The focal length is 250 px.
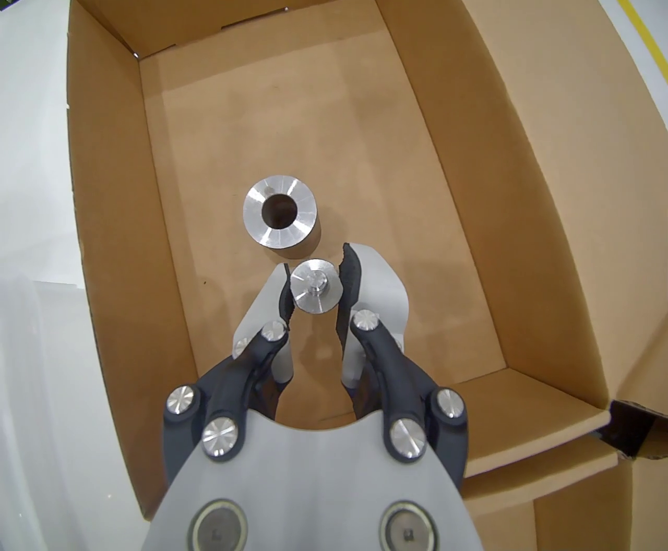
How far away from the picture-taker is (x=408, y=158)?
0.572ft

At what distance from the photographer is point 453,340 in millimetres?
161

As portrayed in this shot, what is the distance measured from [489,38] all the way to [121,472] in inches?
13.82

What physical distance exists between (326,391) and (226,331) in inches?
3.08

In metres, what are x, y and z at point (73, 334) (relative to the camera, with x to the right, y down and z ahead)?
(-0.190, 0.051, 0.179)

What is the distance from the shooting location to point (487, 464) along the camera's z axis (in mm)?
96

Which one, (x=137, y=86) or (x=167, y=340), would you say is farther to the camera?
(x=137, y=86)

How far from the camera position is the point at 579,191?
0.353 ft

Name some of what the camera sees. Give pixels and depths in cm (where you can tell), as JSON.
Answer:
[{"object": "small metal disc", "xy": [314, 295]}, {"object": "cardboard box", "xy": [293, 79], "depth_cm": 18.5}, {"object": "metal ring", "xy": [308, 218]}]

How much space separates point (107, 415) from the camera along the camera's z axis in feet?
0.566

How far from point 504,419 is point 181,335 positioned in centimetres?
19.1

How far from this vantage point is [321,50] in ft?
0.612

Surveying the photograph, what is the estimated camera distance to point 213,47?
0.629ft

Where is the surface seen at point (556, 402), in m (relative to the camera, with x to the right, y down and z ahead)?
(0.111, 0.066, 0.112)

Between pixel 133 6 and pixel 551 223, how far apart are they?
291mm

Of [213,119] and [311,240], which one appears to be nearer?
[311,240]

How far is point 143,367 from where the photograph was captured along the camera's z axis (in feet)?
0.420

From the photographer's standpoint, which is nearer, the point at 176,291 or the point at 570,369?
the point at 570,369
